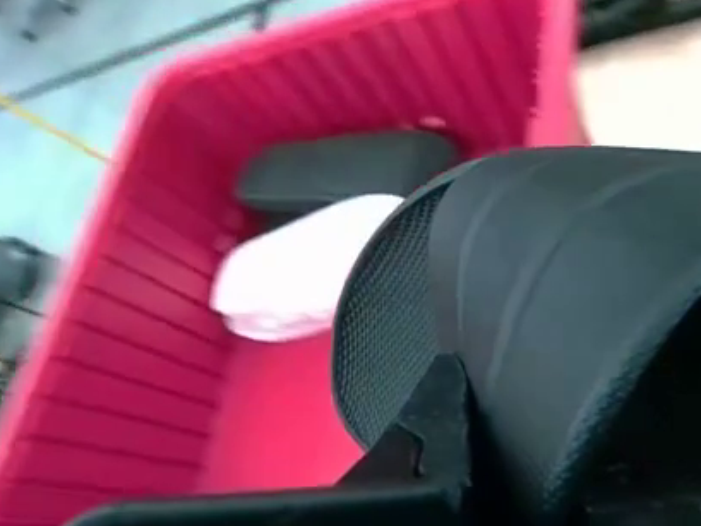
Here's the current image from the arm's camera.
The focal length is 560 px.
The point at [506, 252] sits 3.6 inches from the camera.
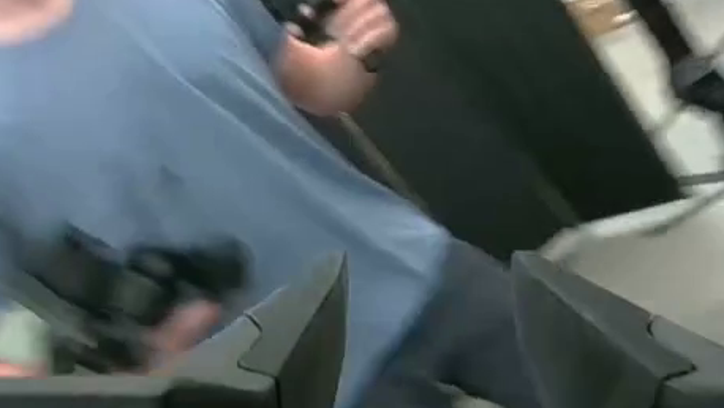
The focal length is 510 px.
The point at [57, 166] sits 17.4 inches from the camera.
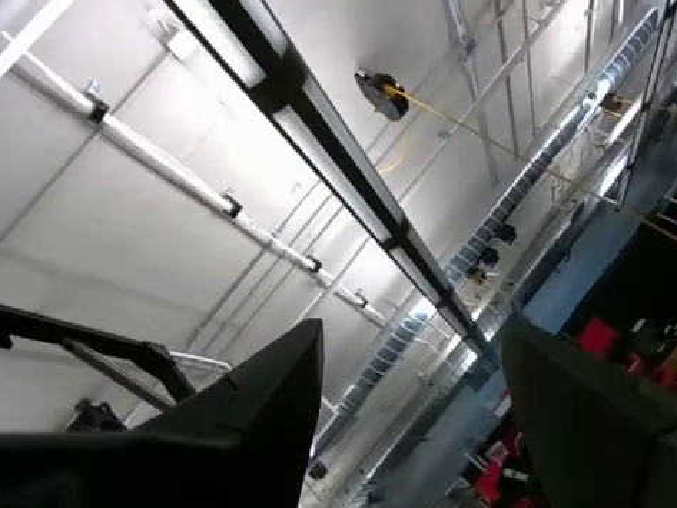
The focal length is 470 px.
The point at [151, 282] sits 100.8 inches from the camera.
